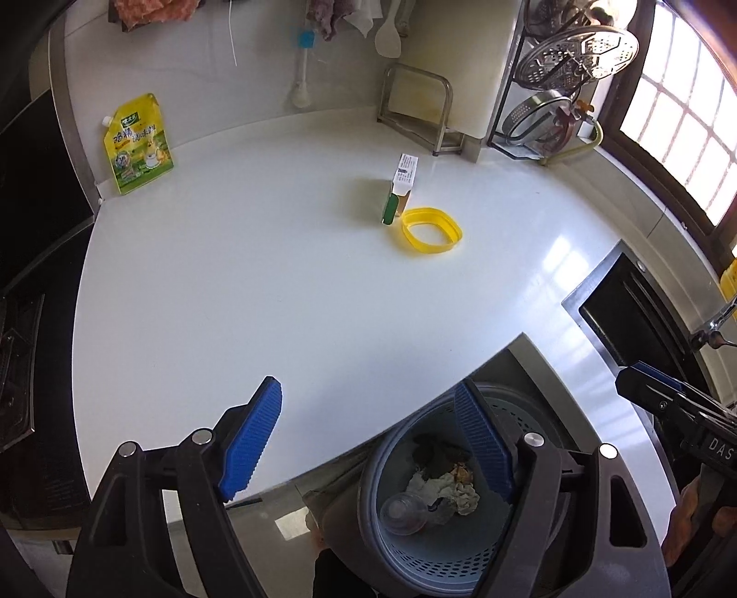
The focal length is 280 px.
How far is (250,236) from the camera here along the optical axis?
1.025 feet

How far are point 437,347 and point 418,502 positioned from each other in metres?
0.337

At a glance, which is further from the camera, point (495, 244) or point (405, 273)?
point (495, 244)

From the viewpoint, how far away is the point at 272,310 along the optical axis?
0.849 ft

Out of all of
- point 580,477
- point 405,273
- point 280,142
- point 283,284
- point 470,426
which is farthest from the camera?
point 280,142

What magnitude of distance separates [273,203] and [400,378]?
11.11 inches

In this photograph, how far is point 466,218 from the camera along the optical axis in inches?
15.07

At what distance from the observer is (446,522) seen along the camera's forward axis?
0.399 metres

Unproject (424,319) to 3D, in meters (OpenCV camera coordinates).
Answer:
(0.055, 0.011, 0.273)

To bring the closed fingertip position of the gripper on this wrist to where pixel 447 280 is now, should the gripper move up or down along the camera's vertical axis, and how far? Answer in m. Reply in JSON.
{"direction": "up", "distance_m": 0.065}

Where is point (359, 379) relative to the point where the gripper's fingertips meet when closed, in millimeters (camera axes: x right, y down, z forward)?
(-7, 25, 101)

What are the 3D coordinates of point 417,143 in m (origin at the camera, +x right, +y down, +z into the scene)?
(0.105, -0.356, 0.532)

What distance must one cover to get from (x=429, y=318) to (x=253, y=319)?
0.171 metres

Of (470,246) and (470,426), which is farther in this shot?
(470,246)

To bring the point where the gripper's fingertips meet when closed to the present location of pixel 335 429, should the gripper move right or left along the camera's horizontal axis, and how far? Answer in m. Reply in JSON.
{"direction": "left", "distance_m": 0.025}

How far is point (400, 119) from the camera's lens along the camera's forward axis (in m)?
0.546

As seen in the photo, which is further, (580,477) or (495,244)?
(495,244)

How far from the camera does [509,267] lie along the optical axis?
1.099ft

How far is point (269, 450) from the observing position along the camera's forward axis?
0.187 meters

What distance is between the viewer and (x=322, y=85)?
46.6 centimetres

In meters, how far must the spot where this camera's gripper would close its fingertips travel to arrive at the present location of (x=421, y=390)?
0.115

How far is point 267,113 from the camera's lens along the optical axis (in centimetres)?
46.2

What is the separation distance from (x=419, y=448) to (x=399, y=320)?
1.050 feet

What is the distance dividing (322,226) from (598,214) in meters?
0.683

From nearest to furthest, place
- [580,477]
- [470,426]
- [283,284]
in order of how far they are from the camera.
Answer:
1. [580,477]
2. [470,426]
3. [283,284]

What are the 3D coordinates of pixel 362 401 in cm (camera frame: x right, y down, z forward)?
(-0.5, 7.6, 22.0)

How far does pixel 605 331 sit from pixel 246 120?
0.738m
